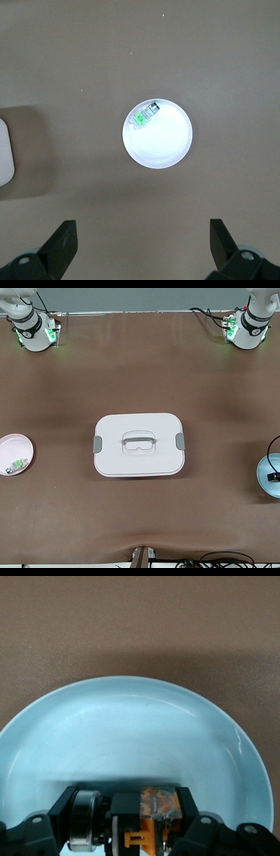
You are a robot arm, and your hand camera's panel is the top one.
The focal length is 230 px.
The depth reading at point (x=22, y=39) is 637 mm.
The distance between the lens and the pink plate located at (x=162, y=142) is 609 mm.
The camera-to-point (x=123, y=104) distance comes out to 617 mm.
